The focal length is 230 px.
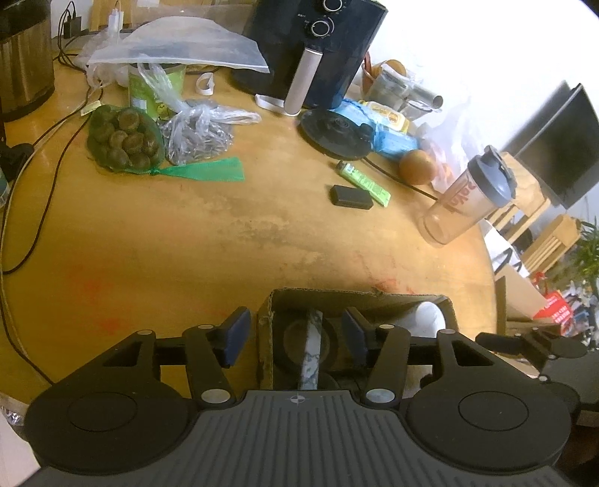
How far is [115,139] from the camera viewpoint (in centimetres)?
16.0

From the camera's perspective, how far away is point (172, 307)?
15.9 cm

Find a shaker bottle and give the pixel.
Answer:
(469,198)

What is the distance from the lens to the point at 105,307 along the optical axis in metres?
0.129

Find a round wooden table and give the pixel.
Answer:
(210, 239)

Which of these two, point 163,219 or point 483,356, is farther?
point 163,219

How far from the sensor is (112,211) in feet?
0.532

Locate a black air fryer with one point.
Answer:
(310, 52)

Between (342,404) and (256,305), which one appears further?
(256,305)

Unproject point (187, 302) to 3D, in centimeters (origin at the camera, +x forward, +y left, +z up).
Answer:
(16.7, 9.1, -4.2)

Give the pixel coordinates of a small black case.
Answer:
(351, 197)

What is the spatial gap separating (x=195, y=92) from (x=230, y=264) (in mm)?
296

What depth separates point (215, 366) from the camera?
0.067 metres

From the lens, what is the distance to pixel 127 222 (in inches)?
6.54

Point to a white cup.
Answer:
(427, 318)

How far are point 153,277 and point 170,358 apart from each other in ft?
0.362

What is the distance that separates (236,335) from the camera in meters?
0.098

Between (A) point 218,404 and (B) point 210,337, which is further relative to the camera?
(B) point 210,337

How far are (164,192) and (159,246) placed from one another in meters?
0.061

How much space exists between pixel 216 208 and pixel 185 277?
80 mm

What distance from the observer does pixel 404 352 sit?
74 mm

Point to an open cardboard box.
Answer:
(359, 299)

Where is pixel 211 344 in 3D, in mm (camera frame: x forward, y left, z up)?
(84, 36, -38)
